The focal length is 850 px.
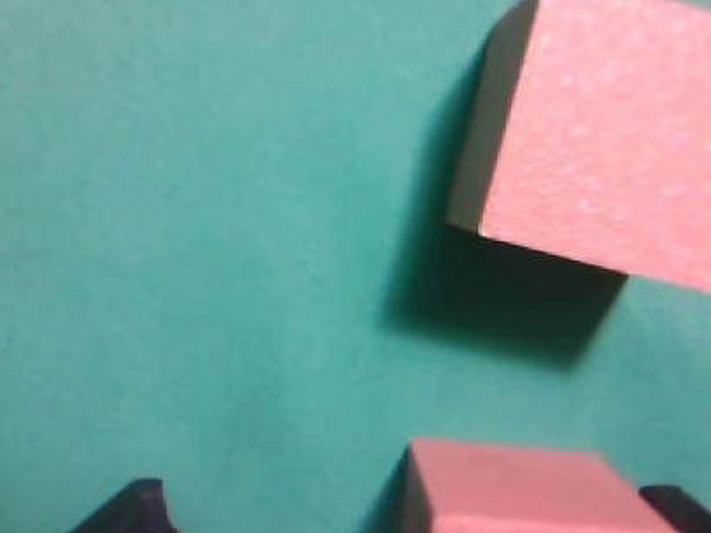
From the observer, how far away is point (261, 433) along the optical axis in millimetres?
126

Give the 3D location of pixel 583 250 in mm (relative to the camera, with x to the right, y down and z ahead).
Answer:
(25, -2, 93)

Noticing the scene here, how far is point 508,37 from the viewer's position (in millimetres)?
105

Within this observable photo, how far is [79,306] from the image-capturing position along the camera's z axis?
124 millimetres

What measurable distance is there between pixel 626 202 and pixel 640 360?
41 mm

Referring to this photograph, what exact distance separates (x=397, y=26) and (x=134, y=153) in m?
0.04

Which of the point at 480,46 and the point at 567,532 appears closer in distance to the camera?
the point at 567,532

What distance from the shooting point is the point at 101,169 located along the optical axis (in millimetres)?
122

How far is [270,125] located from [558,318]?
0.165ft

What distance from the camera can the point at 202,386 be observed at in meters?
0.12

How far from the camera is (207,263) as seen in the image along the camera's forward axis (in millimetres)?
123

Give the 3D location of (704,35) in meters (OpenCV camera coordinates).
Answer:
(0.038, -0.025, 0.091)

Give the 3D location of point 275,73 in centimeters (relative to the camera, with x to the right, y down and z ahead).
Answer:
(-1.1, -2.7, 12.1)

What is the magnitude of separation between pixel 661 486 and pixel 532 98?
0.06m

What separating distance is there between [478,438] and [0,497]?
70 millimetres

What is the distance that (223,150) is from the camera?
0.400 ft

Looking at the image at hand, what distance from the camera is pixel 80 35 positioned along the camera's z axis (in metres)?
0.12

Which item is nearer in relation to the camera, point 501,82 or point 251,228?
point 501,82

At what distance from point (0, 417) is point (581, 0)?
9.6cm

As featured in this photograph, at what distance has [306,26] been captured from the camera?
0.12 m

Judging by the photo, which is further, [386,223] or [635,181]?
[386,223]
